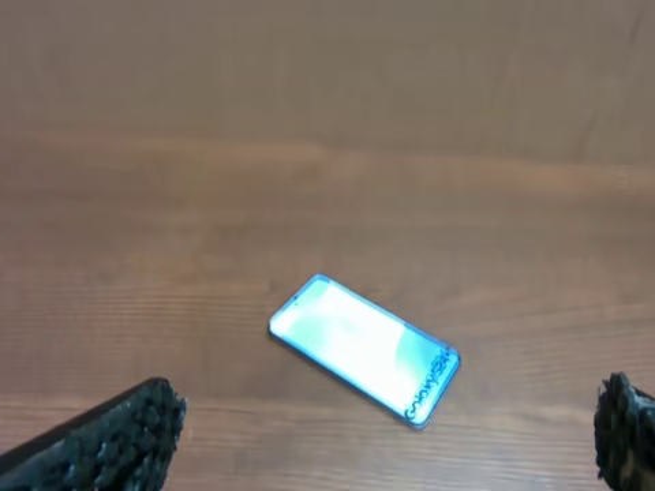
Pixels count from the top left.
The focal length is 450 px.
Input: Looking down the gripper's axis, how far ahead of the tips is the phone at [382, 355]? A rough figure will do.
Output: 0.22 m
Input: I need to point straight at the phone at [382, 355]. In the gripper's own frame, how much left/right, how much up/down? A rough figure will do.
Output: 0.01 m left, then 0.17 m down
